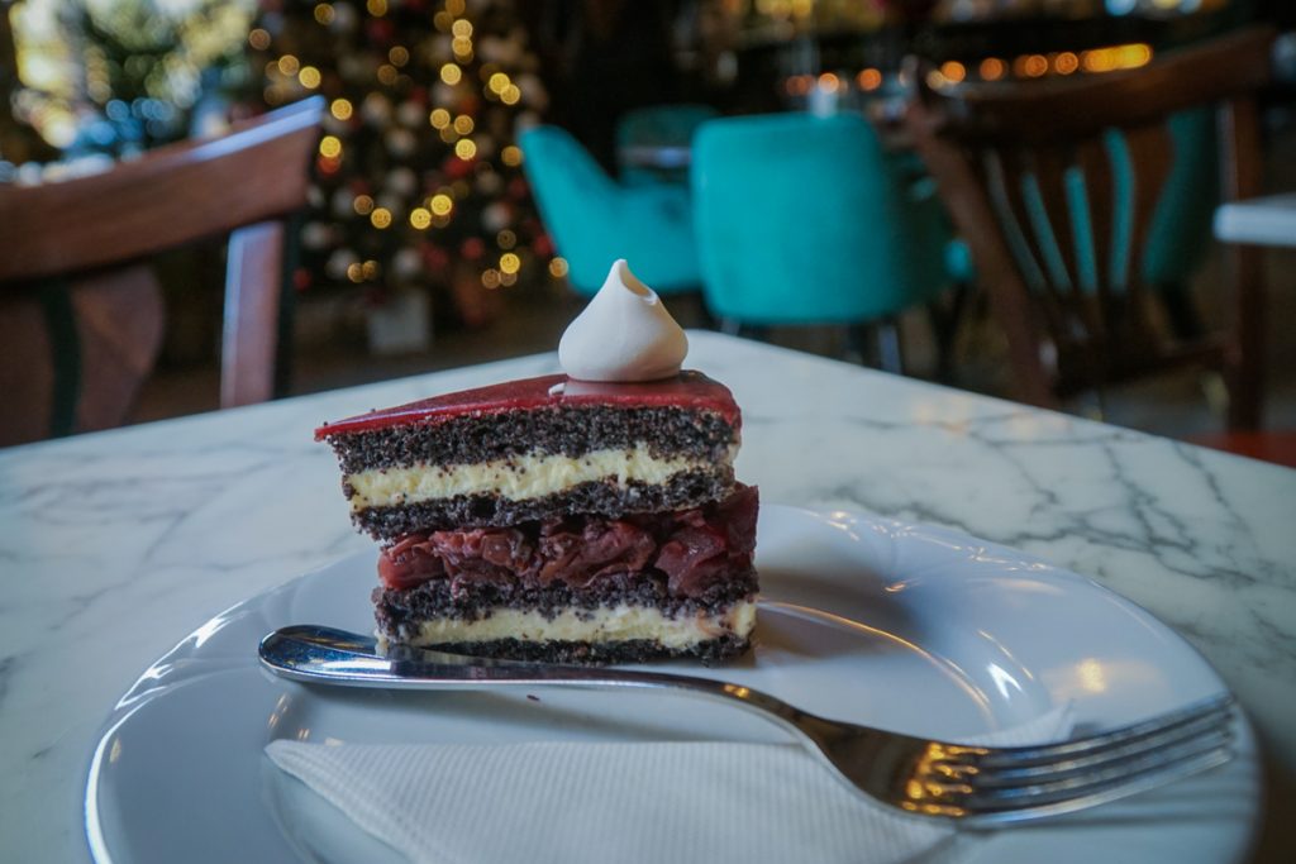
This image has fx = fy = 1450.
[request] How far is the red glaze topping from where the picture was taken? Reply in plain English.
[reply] In this image, the depth of the red glaze topping is roughly 0.318 m.
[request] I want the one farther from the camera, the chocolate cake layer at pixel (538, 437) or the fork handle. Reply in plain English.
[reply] Of the pair the chocolate cake layer at pixel (538, 437) and the fork handle, the one farther out is the chocolate cake layer.
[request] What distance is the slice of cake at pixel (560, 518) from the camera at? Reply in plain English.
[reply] The camera sees the slice of cake at pixel (560, 518) at a depth of 0.322 m.
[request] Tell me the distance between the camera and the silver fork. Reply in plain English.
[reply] From the lens, the silver fork is about 0.246 m away.
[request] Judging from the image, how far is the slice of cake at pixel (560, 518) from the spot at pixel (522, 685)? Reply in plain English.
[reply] The distance separating the slice of cake at pixel (560, 518) and the spot at pixel (522, 685) is roughly 0.059 m.
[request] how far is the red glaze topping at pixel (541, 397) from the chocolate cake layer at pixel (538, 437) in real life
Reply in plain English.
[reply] The real-world distance between the chocolate cake layer at pixel (538, 437) and the red glaze topping at pixel (541, 397) is approximately 0.009 m.
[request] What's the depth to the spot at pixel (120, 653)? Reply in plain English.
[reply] In this image, the depth of the spot at pixel (120, 653) is roughly 0.299 m.
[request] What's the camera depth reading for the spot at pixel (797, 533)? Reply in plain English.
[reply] In this image, the depth of the spot at pixel (797, 533) is roughly 0.337 m.
